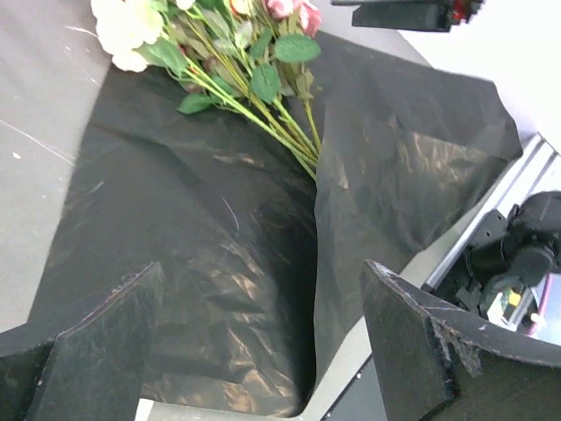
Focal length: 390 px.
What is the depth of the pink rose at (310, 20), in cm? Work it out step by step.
True span ≈ 3.4 cm
Opposite edges: (300, 11), (319, 27)
Span in pixels = sqrt((319 - 300)^2 + (27 - 11)^2) = 25 px
Depth = focal length * true span / span in pixels = 390 * 3.4 / 25 = 53.0 cm
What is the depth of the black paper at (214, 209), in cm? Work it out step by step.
True span ≈ 38.8 cm
Opposite edges: (76, 168), (404, 266)
Span in pixels = sqrt((404 - 76)^2 + (266 - 168)^2) = 342 px
Depth = focal length * true span / span in pixels = 390 * 38.8 / 342 = 44.2 cm
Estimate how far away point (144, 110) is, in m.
0.451
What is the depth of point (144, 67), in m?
0.460
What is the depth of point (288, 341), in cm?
40.8
